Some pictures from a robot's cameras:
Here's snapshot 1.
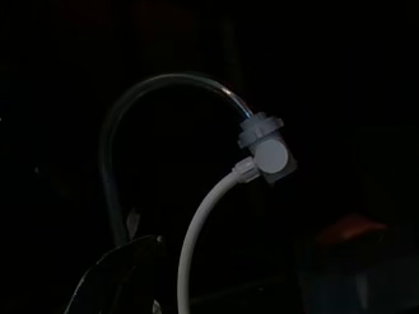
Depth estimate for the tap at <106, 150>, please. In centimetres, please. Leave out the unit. 48.8
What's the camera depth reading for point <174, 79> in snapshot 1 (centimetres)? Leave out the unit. 45.3
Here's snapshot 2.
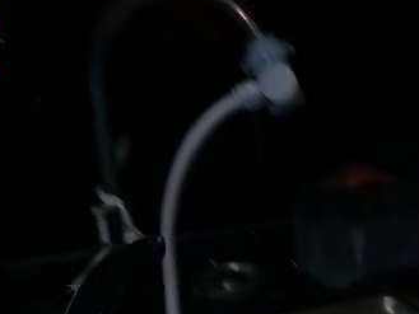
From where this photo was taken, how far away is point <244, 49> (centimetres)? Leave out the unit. 42.2
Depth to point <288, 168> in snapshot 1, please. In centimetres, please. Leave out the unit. 42.2
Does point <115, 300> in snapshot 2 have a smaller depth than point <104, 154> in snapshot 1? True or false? True.
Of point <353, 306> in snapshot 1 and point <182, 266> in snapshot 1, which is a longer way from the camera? point <353, 306> in snapshot 1
